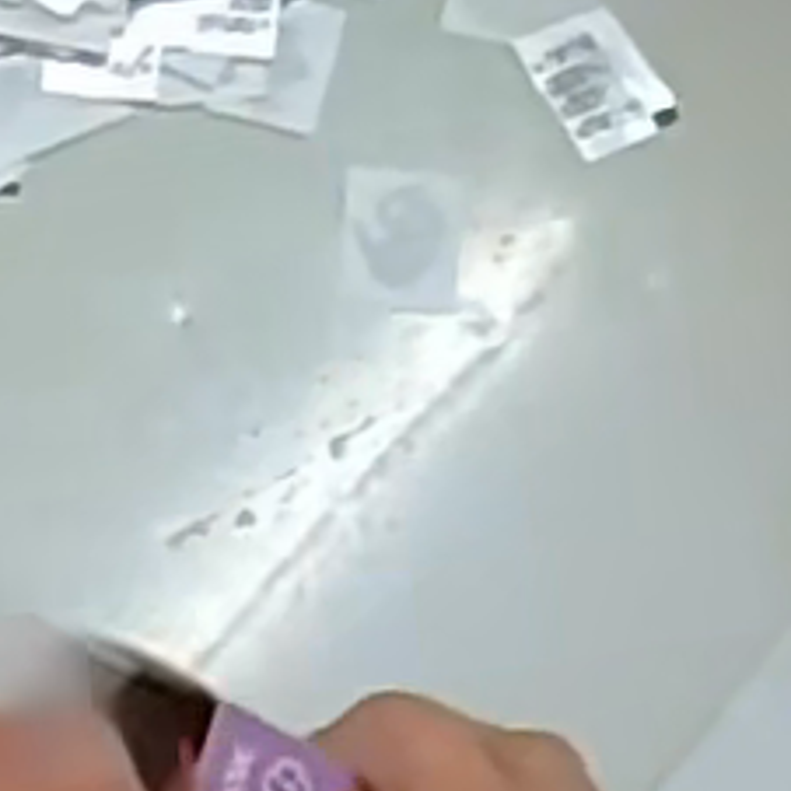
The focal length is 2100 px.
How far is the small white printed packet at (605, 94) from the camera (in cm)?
44.5
